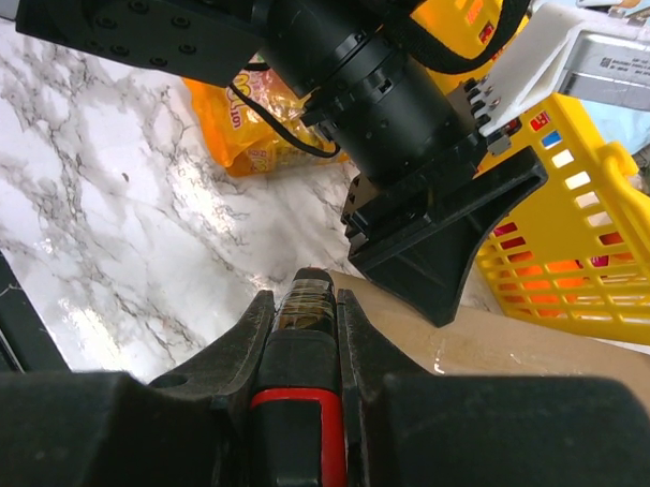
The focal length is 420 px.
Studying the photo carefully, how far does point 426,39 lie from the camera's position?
174 millimetres

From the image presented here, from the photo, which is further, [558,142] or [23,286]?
[23,286]

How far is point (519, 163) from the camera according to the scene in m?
0.180

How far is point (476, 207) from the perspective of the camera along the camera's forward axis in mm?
188

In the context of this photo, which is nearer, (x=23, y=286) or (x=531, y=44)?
(x=531, y=44)

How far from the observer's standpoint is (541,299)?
0.393m

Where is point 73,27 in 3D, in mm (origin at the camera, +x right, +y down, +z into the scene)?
(-85, -73, 141)

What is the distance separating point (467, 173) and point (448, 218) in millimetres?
23

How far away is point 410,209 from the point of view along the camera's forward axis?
0.203m

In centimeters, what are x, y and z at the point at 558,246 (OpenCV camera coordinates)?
(18.9, 0.2, 33.9)

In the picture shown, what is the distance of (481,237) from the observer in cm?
20.5

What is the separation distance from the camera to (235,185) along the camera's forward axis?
45.2cm

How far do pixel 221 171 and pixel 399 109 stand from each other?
0.301 metres

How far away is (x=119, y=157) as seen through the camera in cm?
43.6

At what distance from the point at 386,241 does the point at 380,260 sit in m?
0.012

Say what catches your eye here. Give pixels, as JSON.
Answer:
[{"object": "cardboard", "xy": [538, 354]}]

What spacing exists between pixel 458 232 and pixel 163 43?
15.6 cm

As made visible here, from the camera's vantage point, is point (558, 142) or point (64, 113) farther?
point (64, 113)
